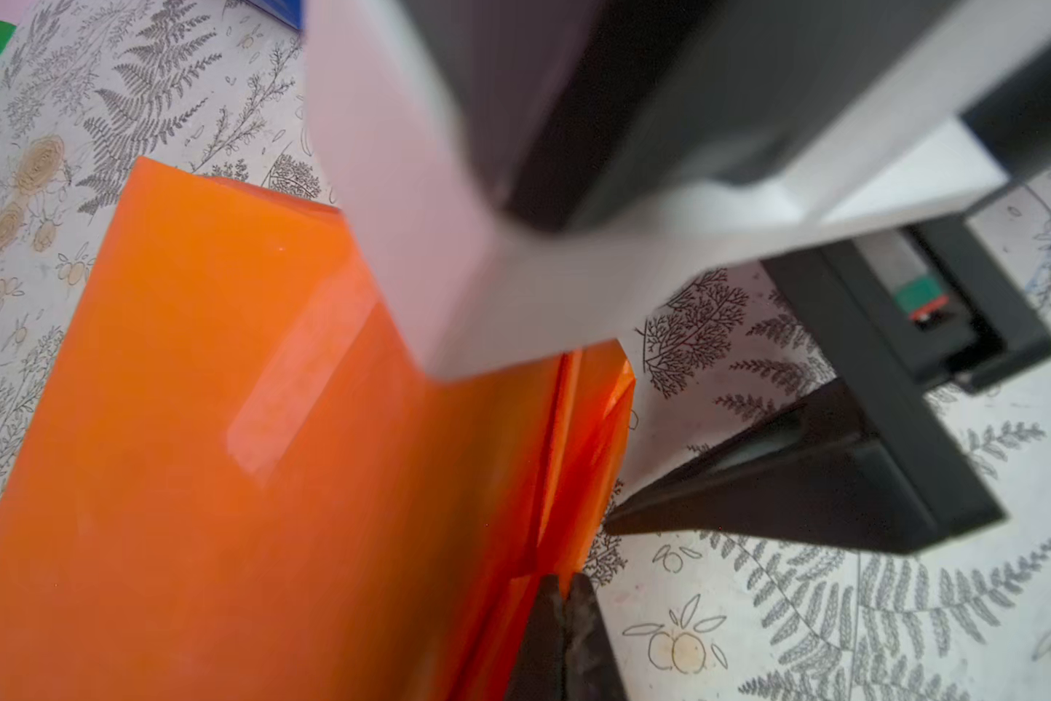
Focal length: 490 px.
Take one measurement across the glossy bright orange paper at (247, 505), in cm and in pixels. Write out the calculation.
Real span ≈ 12.5 cm
Endpoints: (33, 420), (512, 610)
Span in the image = sqrt((512 - 33)^2 + (610 - 420)^2) = 515 px
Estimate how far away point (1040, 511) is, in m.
0.141
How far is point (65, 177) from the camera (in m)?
0.306
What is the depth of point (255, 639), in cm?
9.1
